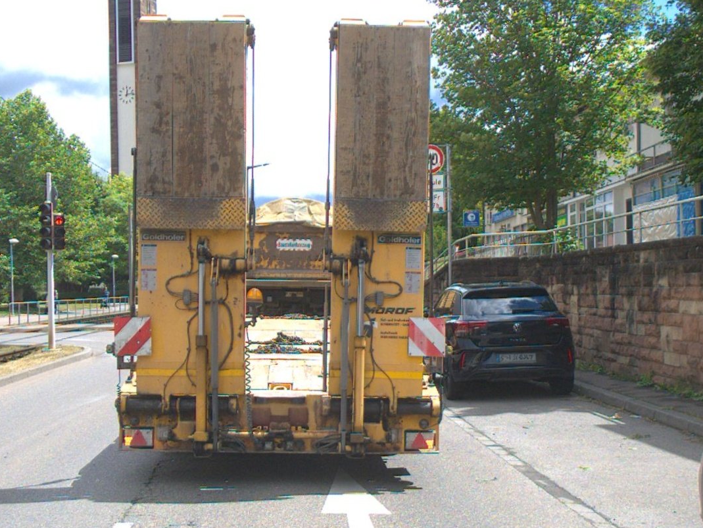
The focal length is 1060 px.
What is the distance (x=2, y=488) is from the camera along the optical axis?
26.4 feet

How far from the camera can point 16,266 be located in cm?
6364

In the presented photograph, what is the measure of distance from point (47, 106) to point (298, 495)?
2427 inches

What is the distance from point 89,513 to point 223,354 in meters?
1.56

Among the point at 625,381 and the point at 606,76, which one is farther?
the point at 606,76

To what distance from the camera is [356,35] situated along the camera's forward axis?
8.20 metres

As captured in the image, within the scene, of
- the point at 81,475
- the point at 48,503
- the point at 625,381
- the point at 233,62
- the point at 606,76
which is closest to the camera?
the point at 48,503

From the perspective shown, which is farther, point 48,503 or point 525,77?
point 525,77

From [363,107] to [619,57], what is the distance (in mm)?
20986

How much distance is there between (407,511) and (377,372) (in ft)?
3.49

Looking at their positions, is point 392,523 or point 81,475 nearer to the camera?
point 392,523

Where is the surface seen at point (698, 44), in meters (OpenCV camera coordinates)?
(6.55, -3.94, 20.43)

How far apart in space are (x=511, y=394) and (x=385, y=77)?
7.91 m

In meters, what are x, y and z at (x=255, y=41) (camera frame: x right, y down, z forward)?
(-0.75, -1.63, 8.22)

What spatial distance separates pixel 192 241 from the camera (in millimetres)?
8202

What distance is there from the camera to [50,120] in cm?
6495

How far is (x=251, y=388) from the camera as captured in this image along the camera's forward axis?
27.1 ft

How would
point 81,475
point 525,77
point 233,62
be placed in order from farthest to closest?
point 525,77, point 81,475, point 233,62

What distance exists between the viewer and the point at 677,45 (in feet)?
66.0

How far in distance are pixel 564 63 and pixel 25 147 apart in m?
44.5

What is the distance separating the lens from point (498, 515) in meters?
7.30

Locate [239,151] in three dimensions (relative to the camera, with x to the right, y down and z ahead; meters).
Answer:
(-0.85, -0.82, 8.06)

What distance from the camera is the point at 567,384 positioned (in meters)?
14.9
